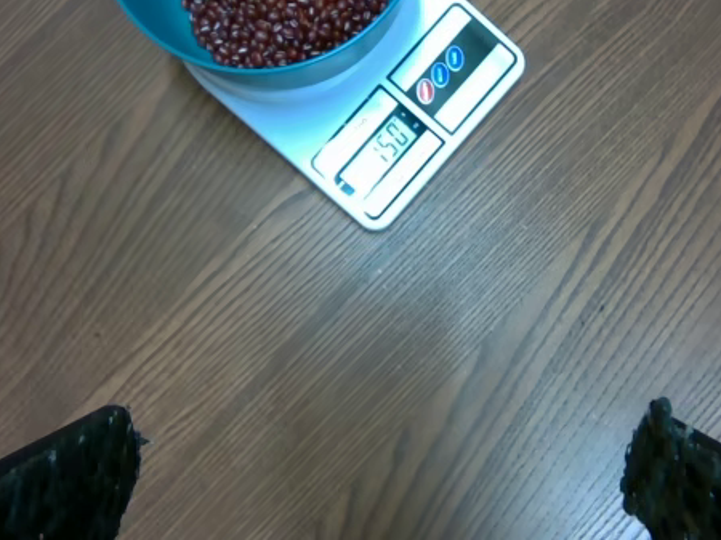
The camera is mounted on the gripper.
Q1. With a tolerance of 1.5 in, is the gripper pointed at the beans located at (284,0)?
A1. no

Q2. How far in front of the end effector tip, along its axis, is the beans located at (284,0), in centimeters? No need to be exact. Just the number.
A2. 26

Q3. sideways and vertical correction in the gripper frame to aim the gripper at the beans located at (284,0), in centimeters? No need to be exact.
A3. left: 6, up: 7

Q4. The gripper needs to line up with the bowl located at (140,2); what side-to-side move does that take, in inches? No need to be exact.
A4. left: 5

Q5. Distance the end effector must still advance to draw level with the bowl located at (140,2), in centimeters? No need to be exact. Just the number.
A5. 23

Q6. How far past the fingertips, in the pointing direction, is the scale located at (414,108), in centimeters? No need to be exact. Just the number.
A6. 26

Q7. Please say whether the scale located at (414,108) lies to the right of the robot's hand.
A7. yes

